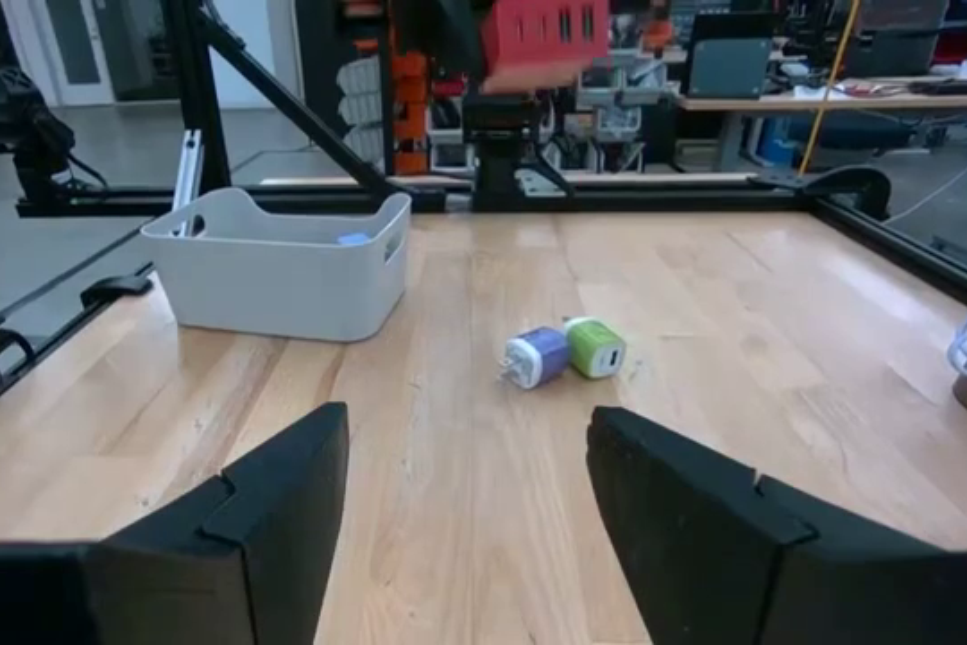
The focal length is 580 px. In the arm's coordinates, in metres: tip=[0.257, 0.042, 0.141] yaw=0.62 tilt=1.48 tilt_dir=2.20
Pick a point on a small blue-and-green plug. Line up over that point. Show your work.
Small blue-and-green plug: at (568, 352)
Going straight down, the gripper lands: below the picture
Error right in the picture: about 0.089 m
Error up in the picture: about 0.251 m
Picture right, in the arm's axes = (cos(yaw), sin(yaw)) = (cos(0.62), sin(0.62)) = (0.814, 0.581)
Picture up, in the arm's axes = (-sin(yaw), cos(yaw)) = (-0.581, 0.814)
Move = error right * picture right + error up * picture up = 0.089 * (0.814, 0.581) + 0.251 * (-0.581, 0.814) = (-0.073, 0.256) m
Goal = tip + move = (0.257, 0.042) + (-0.073, 0.256) = (0.184, 0.298) m
Length of the move = sqrt((-0.073)^2 + 0.256^2) = 0.266 m
Lined up to begin with (within 0.02 m)? 0.266 >= 0.02, so no
